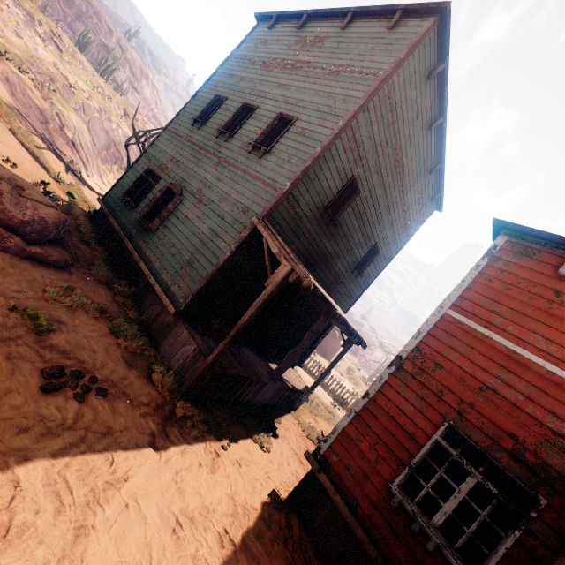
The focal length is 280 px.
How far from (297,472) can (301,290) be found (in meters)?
4.45

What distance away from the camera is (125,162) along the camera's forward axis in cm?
2803

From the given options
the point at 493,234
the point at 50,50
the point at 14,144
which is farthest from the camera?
the point at 50,50

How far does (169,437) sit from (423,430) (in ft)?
14.3

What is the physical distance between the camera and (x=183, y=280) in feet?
24.6

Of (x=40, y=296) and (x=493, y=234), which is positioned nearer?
(x=40, y=296)

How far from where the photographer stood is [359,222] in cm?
1007

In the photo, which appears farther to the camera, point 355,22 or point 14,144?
point 14,144

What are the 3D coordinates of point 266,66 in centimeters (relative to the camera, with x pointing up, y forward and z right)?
(776, 1016, -59)

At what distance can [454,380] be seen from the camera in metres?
5.06

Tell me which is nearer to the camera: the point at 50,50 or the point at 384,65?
the point at 384,65

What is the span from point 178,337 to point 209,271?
176 cm

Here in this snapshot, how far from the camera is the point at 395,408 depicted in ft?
17.6

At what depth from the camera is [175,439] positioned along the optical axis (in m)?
4.79

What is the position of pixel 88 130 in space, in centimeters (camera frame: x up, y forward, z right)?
(1300, 2411, -1654)

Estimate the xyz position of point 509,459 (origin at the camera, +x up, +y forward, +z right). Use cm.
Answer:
(-265, 422, 340)

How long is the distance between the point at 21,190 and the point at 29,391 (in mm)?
5930

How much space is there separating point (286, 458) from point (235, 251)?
532cm

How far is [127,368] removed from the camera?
18.0 ft

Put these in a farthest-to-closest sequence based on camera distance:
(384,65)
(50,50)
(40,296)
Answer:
(50,50)
(384,65)
(40,296)

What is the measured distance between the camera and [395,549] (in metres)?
4.41

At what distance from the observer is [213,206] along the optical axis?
27.0ft

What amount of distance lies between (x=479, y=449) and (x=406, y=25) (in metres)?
10.1
